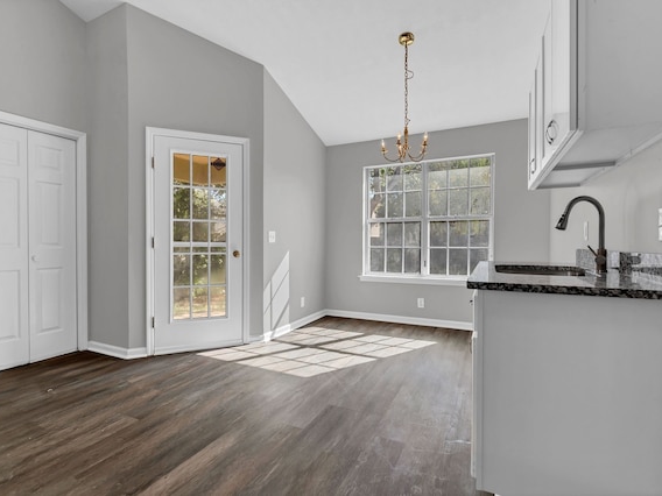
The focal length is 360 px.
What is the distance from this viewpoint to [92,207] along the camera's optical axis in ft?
10.9

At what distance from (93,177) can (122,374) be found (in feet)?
6.12

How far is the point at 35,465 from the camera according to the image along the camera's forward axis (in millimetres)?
1625

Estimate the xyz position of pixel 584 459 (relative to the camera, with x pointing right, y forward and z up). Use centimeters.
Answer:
(86, 124, -72)

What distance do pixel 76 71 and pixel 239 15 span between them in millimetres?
1647

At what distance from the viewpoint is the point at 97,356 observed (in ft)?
10.5

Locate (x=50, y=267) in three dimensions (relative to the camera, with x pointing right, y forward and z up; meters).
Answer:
(-2.54, 3.14, -0.17)

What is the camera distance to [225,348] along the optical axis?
3467 millimetres

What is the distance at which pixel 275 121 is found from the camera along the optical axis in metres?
3.89

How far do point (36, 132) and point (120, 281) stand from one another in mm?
1480

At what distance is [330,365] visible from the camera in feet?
10.1

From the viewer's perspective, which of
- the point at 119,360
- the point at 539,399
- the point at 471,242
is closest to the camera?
the point at 539,399

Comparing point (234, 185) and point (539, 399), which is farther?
point (234, 185)

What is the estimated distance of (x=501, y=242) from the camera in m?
4.15

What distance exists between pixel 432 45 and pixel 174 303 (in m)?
3.30

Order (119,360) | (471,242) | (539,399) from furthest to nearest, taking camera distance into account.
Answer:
(471,242) → (119,360) → (539,399)

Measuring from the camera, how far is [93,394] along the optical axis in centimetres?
241

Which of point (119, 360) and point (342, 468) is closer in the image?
point (342, 468)

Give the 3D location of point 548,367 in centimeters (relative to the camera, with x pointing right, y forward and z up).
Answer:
(76, 128, -42)

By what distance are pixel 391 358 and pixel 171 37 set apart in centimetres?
362

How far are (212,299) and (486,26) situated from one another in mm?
3357

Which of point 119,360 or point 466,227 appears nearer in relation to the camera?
point 119,360

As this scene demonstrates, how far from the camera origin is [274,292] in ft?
12.8
